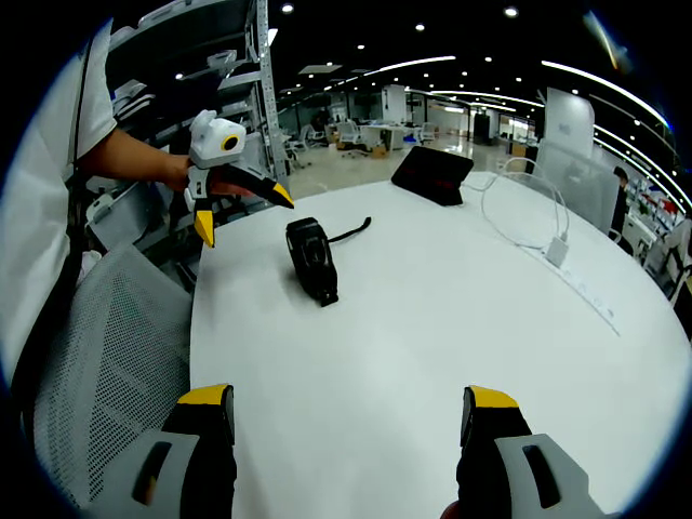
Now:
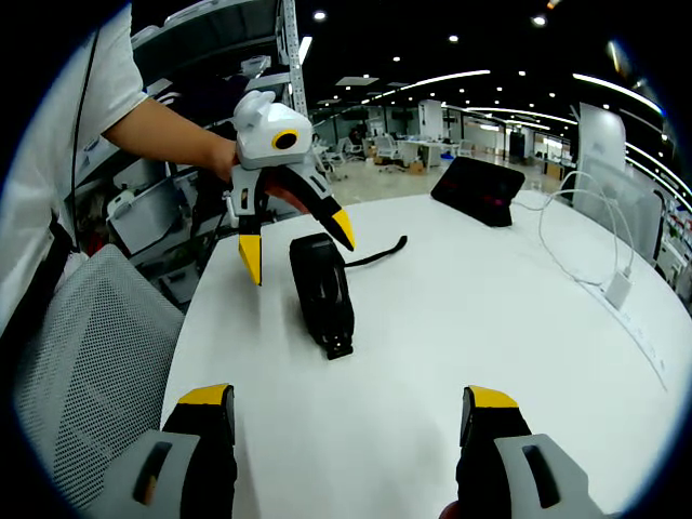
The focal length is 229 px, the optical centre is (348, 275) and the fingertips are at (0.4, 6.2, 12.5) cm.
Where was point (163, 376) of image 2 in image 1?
[184, 350]
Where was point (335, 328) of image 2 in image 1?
[324, 284]
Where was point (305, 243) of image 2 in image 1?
[298, 226]
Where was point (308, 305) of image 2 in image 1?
[304, 269]
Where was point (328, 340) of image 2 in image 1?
[319, 293]
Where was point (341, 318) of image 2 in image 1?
[328, 276]
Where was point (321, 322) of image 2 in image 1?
[315, 281]
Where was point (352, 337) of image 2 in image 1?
[337, 289]
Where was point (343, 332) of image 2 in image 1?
[330, 287]
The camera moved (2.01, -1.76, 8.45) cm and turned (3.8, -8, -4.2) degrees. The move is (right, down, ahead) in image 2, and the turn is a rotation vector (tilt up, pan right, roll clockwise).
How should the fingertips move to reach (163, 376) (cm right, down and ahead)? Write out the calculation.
Same point in image 1: (184, 350)
Lens distortion: too large to triangulate
Estimated depth ≈ 19.1 cm
Right of the camera ≈ -22.6 cm
Down from the camera ≈ 12.4 cm
Offset = (right, down, depth) - fingertips = (-22.6, 12.4, 19.1) - (0.4, 6.2, 12.5) = (-23.0, 6.2, 6.6) cm
Between the fingers? no
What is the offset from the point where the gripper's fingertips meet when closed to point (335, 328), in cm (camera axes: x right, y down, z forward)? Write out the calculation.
Same point in image 1: (324, 284)
Lens distortion: small
Corrected for the turn = (324, 284) rotated by (-3.8, 8, 4.2) degrees = (355, 299)
Shift in y = 299 - 328 = -29 px
Pixels from centre = 299 - 275 = 24 px
Depth = (focal length × move down - pixels from centre × move ahead) / shift = (229 × (-1.76) - 24 × 8.45) / (-29) = (-403.04 - 202.8) / (-29) = -605.84 / (-29) = 20.9 cm
Right of the camera = (x - centre x) × depth / focal length = (335 - 348) × 20.9 / 229 = -1.2 cm
Down from the camera = (y - centre y) × depth / focal length = (328 - 275) × 20.9 / 229 = 4.8 cm
Offset = (right, down, depth) - fingertips = (-1.2, 4.8, 20.9) - (0.4, 6.2, 12.5) = (-1.6, -1.4, 8.4) cm
Between the fingers? no
